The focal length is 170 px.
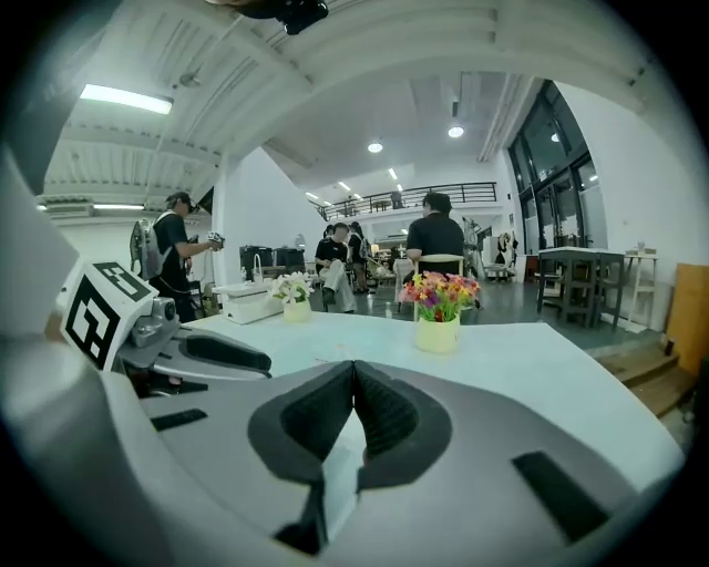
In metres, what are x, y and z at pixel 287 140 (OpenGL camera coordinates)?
(-2.461, 5.294, -4.881)

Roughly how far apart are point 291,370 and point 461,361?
0.36 metres

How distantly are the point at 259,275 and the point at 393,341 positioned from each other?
1673 mm

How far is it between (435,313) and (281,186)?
14.630 ft

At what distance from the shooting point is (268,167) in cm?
314.8

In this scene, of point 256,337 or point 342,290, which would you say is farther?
point 342,290

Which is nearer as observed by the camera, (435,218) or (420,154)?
(435,218)

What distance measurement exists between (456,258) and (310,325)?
1.08m

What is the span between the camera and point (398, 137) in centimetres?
475.8

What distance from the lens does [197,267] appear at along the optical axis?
383.5 cm

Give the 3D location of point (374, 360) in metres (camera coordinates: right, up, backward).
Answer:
(0.047, -0.174, -0.351)

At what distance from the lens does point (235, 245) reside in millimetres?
1959

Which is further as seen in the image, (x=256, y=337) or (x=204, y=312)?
(x=204, y=312)

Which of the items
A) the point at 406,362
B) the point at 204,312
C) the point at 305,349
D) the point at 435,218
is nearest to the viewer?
the point at 406,362

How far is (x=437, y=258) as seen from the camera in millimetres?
1121

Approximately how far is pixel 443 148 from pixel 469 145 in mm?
962

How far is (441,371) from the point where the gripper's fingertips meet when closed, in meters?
0.28

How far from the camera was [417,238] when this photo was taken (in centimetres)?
116.2

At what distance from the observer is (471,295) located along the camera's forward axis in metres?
0.32

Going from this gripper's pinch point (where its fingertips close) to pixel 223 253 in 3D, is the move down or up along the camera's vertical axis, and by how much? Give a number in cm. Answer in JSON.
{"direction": "up", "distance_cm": 42.8}

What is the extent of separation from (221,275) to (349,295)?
1.75 m

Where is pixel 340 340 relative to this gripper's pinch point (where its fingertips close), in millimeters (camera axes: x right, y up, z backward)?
(-30, -114, -357)

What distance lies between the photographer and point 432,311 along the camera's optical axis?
36.0cm

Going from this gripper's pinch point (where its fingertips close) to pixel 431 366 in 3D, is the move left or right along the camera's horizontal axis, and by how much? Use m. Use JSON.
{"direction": "right", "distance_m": 0.169}

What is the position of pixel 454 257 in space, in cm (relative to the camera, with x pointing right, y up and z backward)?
(72.4, 17.7, -108.9)

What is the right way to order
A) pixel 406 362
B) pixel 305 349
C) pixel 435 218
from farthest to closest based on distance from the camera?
pixel 435 218
pixel 305 349
pixel 406 362

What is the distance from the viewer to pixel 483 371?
0.26 metres
